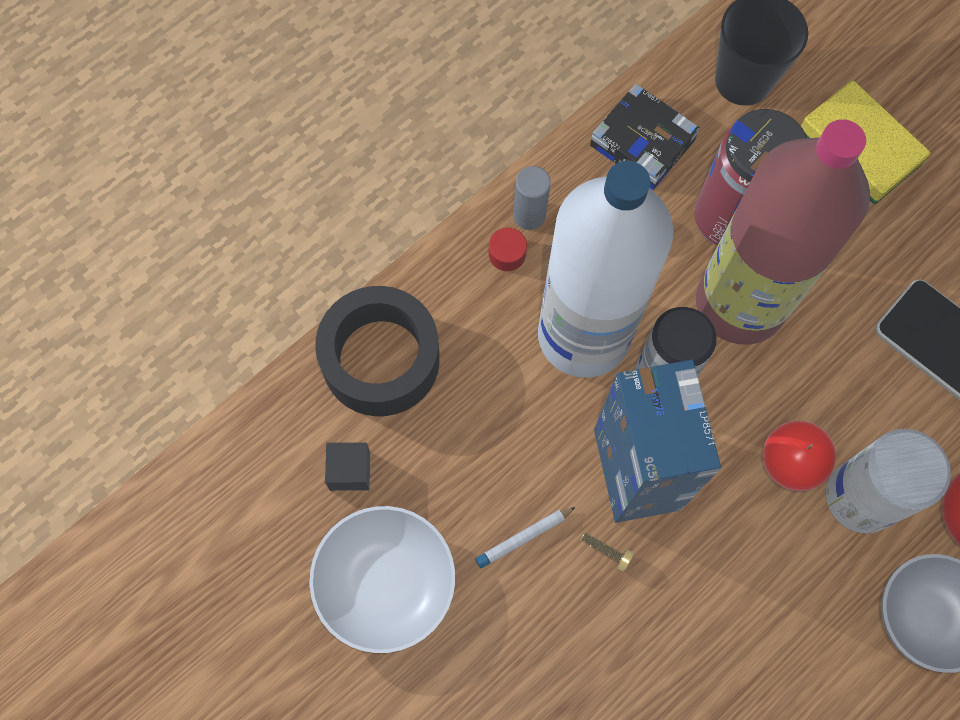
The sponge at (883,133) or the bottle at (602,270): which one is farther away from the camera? The sponge.
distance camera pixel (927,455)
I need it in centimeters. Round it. Approx. 91 cm.
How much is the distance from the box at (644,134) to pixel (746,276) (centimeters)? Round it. Approx. 23 cm.
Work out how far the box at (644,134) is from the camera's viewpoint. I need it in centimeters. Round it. Approx. 110 cm.
